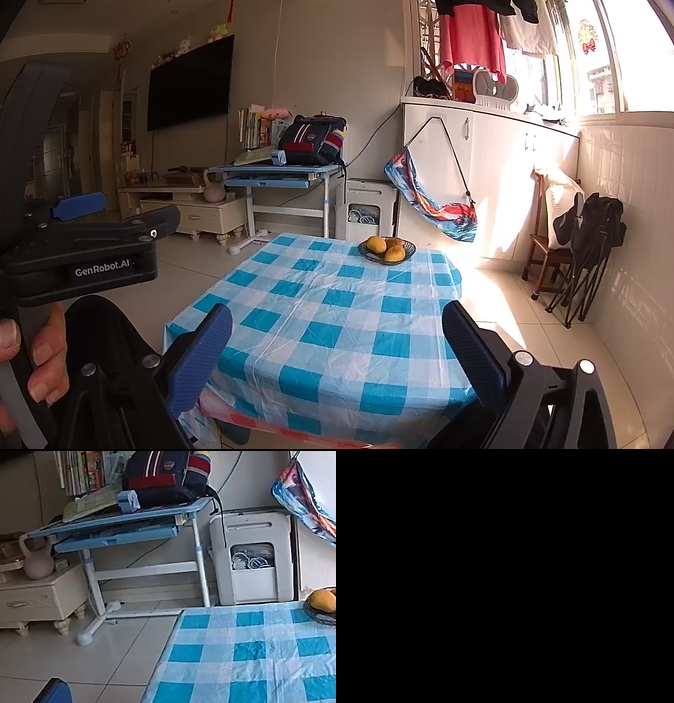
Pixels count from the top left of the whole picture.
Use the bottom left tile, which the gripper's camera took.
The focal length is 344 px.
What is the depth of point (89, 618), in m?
1.833
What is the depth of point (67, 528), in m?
1.300
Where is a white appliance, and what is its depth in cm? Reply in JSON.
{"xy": [254, 558], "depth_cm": 156.3}
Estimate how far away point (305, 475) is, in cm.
135.4
